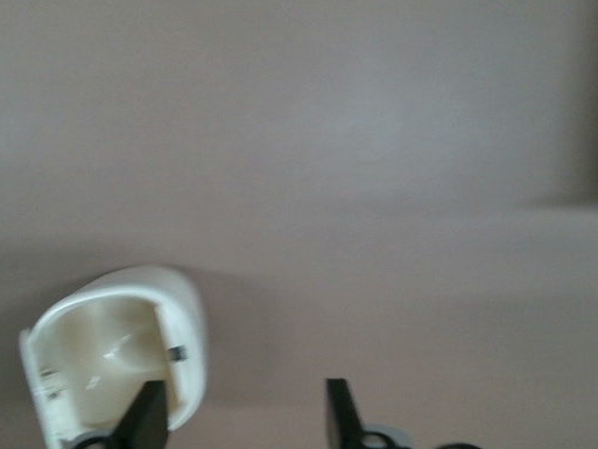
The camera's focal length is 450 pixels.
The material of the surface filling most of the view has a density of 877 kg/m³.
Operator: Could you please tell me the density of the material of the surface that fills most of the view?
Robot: 877 kg/m³
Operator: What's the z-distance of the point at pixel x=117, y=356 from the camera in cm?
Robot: I'd estimate 39.9 centimetres.
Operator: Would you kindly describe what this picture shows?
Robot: A slightly blurry view of a hollow, rounded white object lying on a plain greyish surface at the lower left, with the black fingers of a gripper at the bottom edge.
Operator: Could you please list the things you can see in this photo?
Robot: A hollow white object, black gripper fingers, a plain greyish surface
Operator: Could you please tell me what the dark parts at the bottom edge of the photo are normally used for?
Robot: Gripping and holding objects
